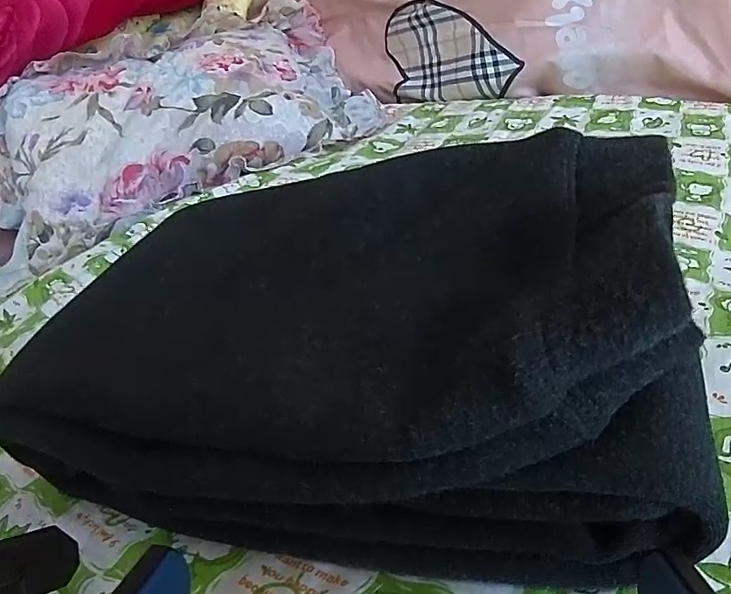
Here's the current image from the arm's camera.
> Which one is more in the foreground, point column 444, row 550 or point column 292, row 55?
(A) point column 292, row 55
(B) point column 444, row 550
(B) point column 444, row 550
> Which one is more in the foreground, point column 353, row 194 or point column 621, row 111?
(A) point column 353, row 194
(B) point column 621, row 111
(A) point column 353, row 194
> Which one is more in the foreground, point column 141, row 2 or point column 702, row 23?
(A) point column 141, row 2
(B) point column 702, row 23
(B) point column 702, row 23
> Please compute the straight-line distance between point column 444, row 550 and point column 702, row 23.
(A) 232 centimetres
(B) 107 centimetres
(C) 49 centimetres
(C) 49 centimetres
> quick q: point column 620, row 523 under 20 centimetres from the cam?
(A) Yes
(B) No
(A) Yes
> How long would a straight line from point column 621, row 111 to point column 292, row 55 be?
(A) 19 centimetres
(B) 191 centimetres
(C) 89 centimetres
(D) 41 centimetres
(D) 41 centimetres
